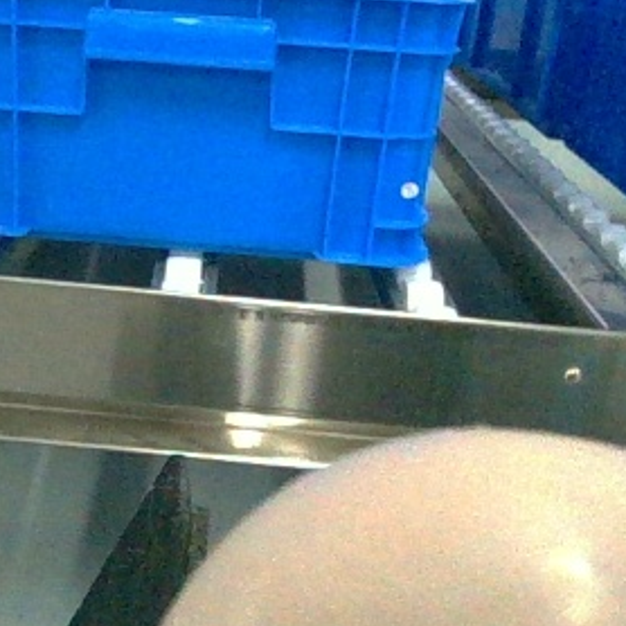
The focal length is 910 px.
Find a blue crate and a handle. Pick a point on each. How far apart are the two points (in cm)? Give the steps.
Blue crate: at (183, 88), depth: about 52.3 cm
Handle: at (118, 32), depth: about 49.8 cm
Gap in the image plane: about 4.4 cm
Depth gap = 52.3 - 49.8 = 2.5 cm
Straight-line distance = sqrt(gap in the image plane^2 + depth gap^2) = sqrt(4.4^2 + 2.5^2) = 5.1 cm
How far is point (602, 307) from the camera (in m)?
0.510
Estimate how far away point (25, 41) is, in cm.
51.7
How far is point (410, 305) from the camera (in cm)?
55.3
